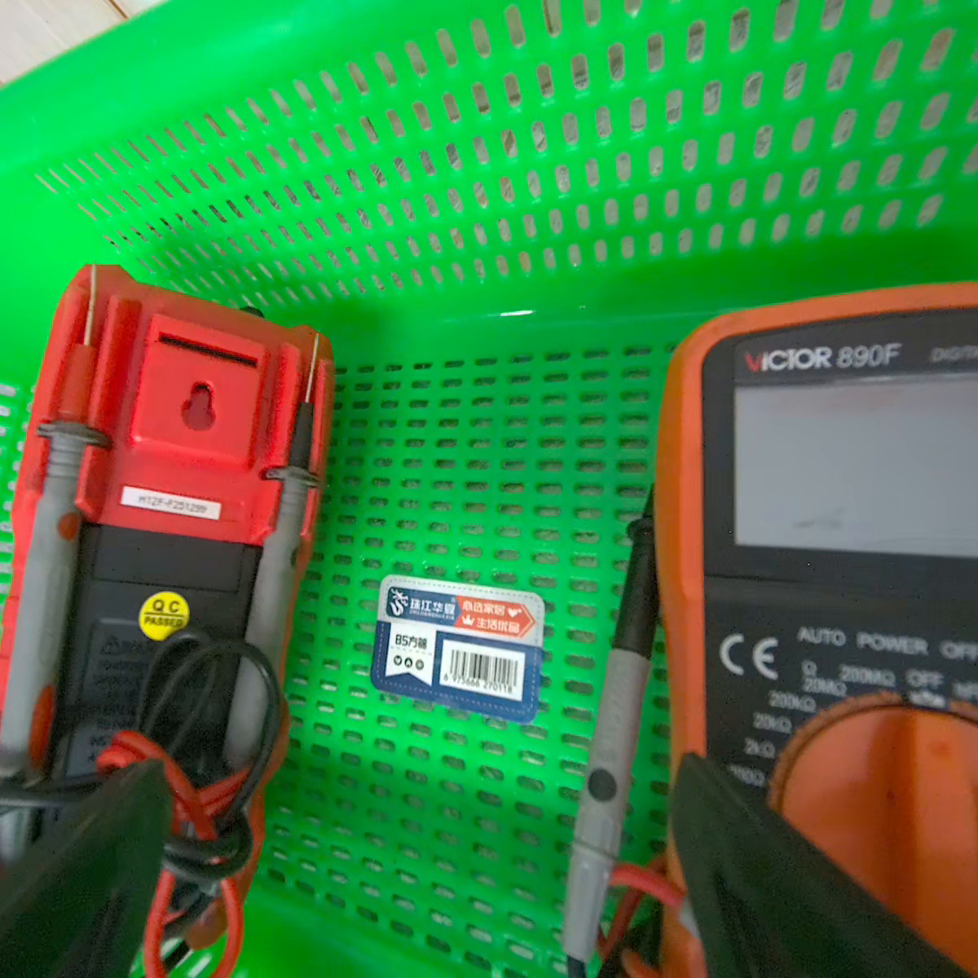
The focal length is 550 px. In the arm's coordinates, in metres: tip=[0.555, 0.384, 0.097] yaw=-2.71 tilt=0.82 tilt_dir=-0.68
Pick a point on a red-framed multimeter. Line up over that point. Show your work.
Red-framed multimeter: at (948, 552)
Going straight down, the gripper lands at: (534, 729)
Offset right in the picture: about 0.086 m
Offset up in the picture: about 0.039 m
Picture right, in the arm's axes = (cos(yaw), sin(yaw)) = (cos(-2.71), sin(-2.71)) = (-0.908, -0.418)
Picture up, in the arm's axes = (-sin(yaw), cos(yaw)) = (0.418, -0.908)
Move = offset right * picture right + offset up * picture up = 0.086 * (-0.908, -0.418) + 0.039 * (0.418, -0.908) = (-0.062, -0.071) m
Goal = tip + move = (0.555, 0.384) + (-0.062, -0.071) = (0.493, 0.313) m
Length of the move = sqrt((-0.062)^2 + (-0.071)^2) = 0.094 m
Lined up to begin with (within 0.02 m)? 0.094 >= 0.02, so no
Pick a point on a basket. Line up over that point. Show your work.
Basket: at (496, 188)
Going straight down, the gripper lands at: (534, 729)
Offset right in the picture: about 0.008 m, ignoring height (the point only appears left of the landing spot because of the viewpoint)
Offset up in the picture: about 0.134 m
Picture right, in the arm's axes = (cos(yaw), sin(yaw)) = (cos(-2.71), sin(-2.71)) = (-0.908, -0.418)
Picture up, in the arm's axes = (-sin(yaw), cos(yaw)) = (0.418, -0.908)
Move = offset right * picture right + offset up * picture up = 0.008 * (-0.908, -0.418) + 0.134 * (0.418, -0.908) = (0.049, -0.125) m
Goal = tip + move = (0.555, 0.384) + (0.049, -0.125) = (0.604, 0.259) m
Length of the move = sqrt(0.049^2 + (-0.125)^2) = 0.134 m
Lined up to begin with (within 0.02 m)? 0.134 >= 0.02, so no
